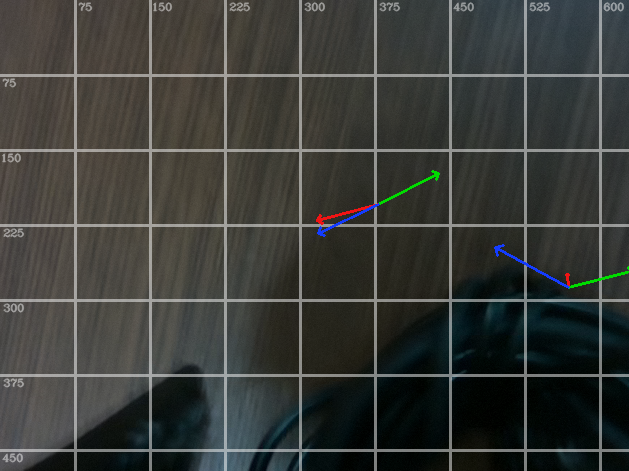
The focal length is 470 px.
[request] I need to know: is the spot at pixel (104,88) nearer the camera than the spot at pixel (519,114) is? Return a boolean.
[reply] False
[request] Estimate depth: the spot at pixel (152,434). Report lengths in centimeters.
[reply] Roughly 7.4 centimeters
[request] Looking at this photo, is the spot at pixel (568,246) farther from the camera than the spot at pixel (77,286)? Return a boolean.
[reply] False
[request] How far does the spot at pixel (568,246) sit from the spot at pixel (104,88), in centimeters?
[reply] Roughly 12.4 centimeters
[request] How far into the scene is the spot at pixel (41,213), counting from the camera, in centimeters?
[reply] Roughly 13.8 centimeters
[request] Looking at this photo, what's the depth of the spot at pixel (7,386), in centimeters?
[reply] Roughly 14.0 centimeters
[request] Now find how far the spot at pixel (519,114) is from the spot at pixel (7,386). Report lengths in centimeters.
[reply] Roughly 15.3 centimeters
